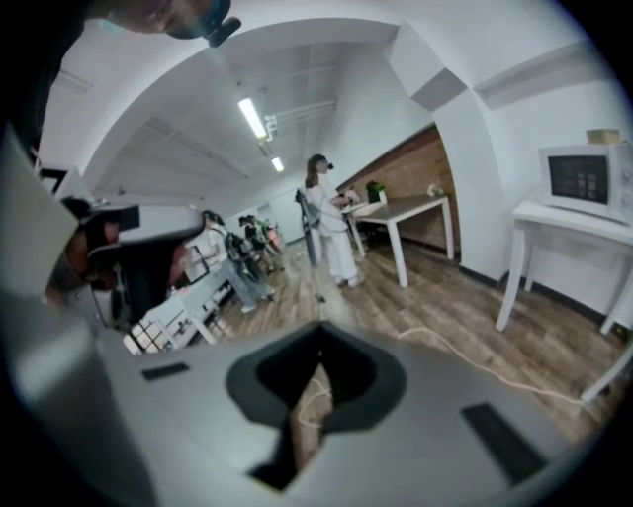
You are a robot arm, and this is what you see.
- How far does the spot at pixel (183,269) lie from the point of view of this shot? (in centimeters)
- Its depth is about 150.6 cm.
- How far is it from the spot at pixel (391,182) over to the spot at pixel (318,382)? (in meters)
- Approximately 2.530 m.
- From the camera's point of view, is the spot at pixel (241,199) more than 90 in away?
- Yes
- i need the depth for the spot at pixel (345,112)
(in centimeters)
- 196.0 cm.
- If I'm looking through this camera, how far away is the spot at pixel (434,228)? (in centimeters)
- The camera is 155.6 cm from the spot at pixel (434,228).
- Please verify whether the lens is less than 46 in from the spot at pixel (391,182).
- No
